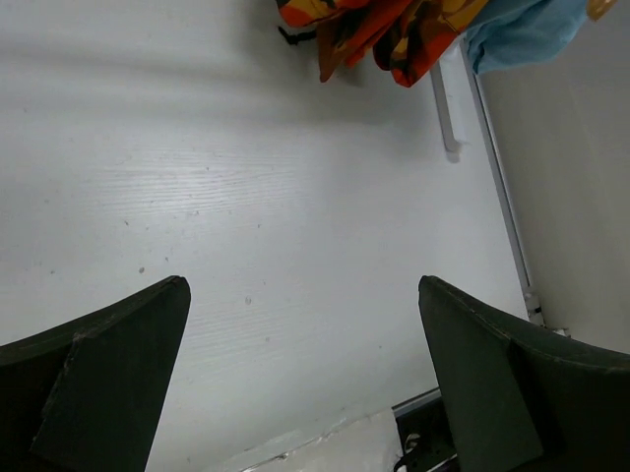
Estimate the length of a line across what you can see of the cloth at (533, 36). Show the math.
Physical span ≈ 11.6 cm
Edge pixels: (467, 36), (573, 36)
Span in pixels = 573 − 467 = 106 px
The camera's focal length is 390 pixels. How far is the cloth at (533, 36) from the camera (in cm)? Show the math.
Depth = focal length × physical span / span in pixels = 390 × 11.6 / 106 = 42.7 cm
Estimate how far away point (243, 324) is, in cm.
39.8
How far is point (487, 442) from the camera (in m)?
0.092
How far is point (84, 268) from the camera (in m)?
0.337
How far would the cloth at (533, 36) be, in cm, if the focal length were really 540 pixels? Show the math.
Depth = focal length × physical span / span in pixels = 540 × 11.6 / 106 = 59.1 cm
